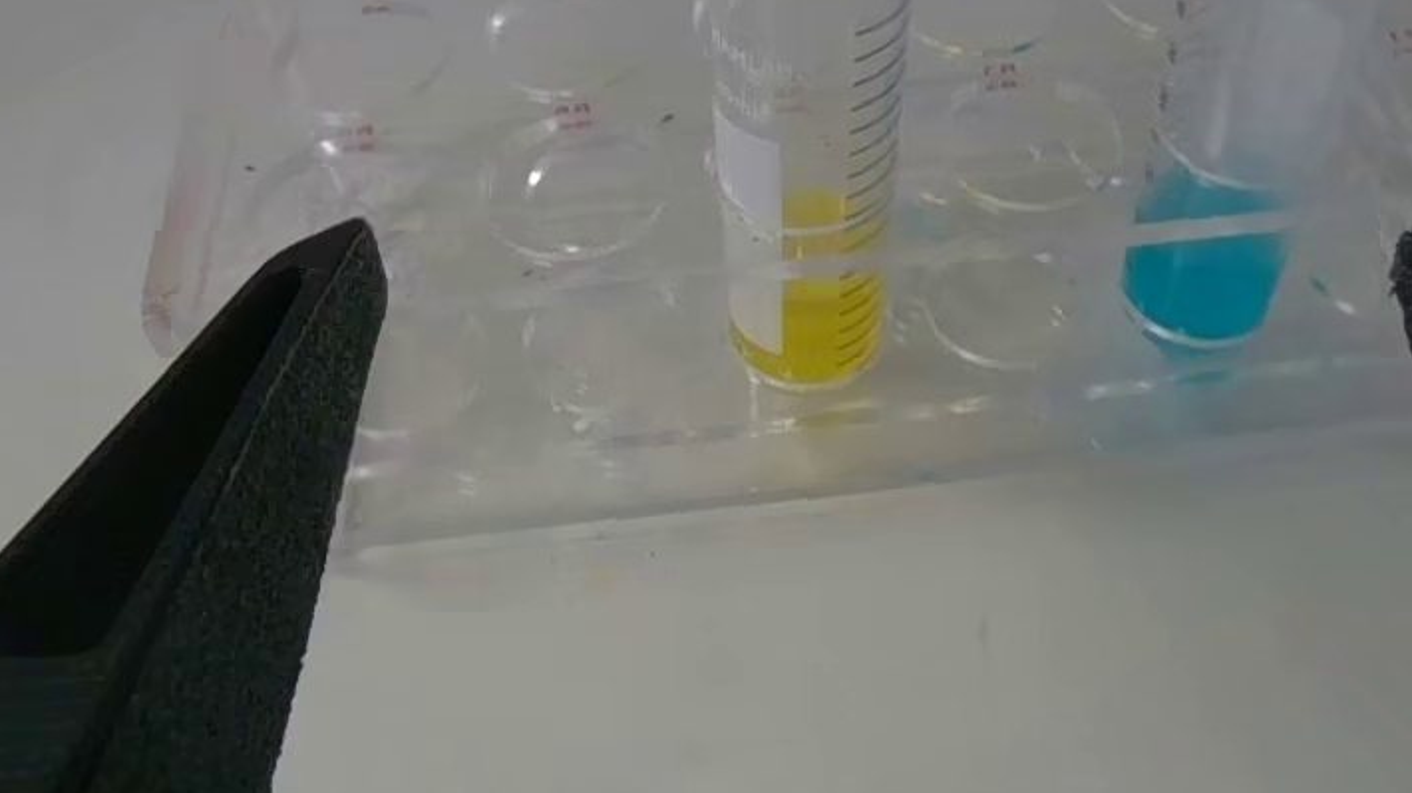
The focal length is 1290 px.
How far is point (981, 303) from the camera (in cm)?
28.0
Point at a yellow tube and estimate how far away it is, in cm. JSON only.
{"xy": [810, 110], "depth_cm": 18.6}
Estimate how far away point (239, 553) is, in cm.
8.6
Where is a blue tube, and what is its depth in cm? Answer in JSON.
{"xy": [1245, 110], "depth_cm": 20.2}
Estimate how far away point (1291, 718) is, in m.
0.23
